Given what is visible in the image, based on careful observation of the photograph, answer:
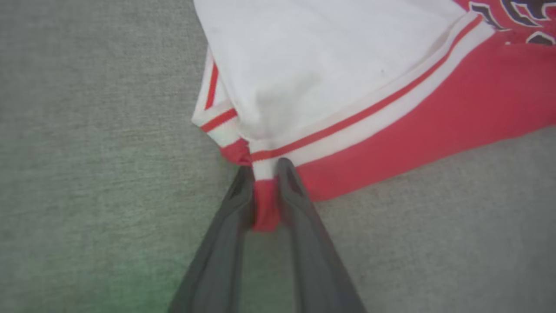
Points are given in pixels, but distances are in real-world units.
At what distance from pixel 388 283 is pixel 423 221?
0.035 m

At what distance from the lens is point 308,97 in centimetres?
10.6

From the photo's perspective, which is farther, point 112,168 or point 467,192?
point 467,192

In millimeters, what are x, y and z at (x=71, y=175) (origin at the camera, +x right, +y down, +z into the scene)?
(-87, 11, 85)

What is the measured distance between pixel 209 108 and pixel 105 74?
0.169ft

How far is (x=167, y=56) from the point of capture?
103mm

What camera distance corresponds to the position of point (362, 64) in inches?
4.42

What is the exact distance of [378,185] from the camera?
0.105m

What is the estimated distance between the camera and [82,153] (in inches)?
3.44

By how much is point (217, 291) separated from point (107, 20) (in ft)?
0.441

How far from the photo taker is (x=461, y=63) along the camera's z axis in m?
0.121

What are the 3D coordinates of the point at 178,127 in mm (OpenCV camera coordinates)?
(-45, -10, 95)

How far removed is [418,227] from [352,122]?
0.061 m

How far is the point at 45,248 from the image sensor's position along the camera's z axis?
0.078 metres

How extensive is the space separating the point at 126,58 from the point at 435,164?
0.165 m

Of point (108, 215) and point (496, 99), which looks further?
point (496, 99)

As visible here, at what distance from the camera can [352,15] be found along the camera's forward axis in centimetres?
12.1

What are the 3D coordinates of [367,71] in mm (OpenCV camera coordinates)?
(47, -41, 112)

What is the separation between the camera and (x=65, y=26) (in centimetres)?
10.0

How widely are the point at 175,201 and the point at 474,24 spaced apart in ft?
0.647

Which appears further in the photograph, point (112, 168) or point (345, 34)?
point (345, 34)
